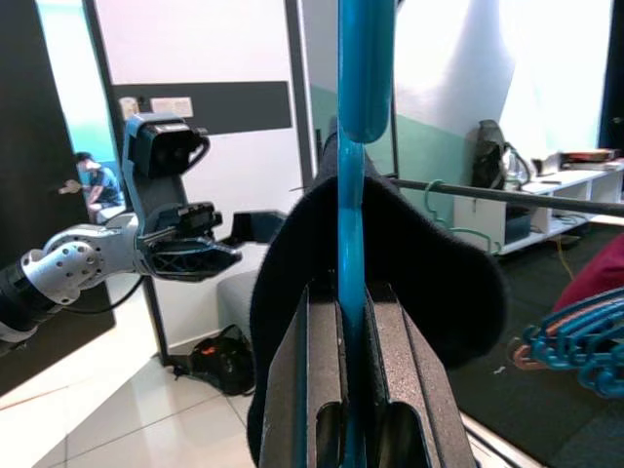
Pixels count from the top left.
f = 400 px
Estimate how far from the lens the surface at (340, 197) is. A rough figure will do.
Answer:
Around 10 centimeters.
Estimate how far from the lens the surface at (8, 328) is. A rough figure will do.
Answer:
Around 36 centimeters.
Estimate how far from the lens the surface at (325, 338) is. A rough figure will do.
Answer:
Around 7 centimeters.
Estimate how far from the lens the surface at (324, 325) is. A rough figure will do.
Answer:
Around 8 centimeters.
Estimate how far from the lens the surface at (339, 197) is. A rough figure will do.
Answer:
Around 10 centimeters.
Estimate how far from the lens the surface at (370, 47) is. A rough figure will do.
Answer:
Around 8 centimeters.
